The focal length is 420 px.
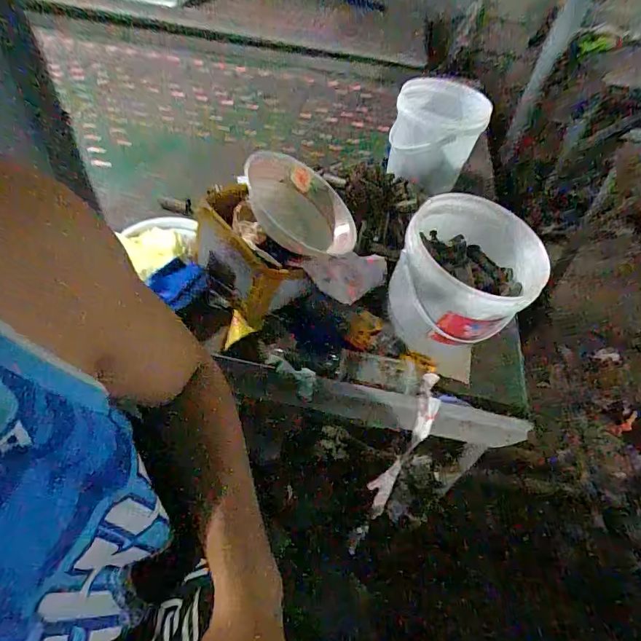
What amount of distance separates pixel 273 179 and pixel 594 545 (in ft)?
2.40

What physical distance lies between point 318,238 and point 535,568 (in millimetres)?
602

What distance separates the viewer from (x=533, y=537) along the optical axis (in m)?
0.61

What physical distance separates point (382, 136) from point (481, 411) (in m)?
0.68

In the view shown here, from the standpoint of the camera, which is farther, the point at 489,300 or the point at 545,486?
the point at 545,486

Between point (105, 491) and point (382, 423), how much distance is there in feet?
1.52

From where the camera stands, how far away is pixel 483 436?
2.120 ft

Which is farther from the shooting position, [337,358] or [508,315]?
[337,358]

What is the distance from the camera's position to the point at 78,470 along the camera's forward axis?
226 mm

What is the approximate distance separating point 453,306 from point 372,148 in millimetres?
662

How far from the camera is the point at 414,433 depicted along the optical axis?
2.114ft

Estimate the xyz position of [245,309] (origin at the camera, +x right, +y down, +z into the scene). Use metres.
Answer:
(-0.127, -0.018, 0.714)

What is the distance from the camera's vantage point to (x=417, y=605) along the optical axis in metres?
0.61

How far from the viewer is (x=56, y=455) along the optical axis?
0.21 m

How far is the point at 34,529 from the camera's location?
8.31 inches

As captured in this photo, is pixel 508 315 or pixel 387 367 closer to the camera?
pixel 508 315

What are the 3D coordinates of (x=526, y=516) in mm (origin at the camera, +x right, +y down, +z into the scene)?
(303, 290, 624)

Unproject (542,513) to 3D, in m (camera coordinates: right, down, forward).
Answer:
(0.323, 0.281, 0.617)

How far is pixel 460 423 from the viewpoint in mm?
641

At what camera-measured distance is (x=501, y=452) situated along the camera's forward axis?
0.65 metres

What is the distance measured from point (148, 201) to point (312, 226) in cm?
44.0
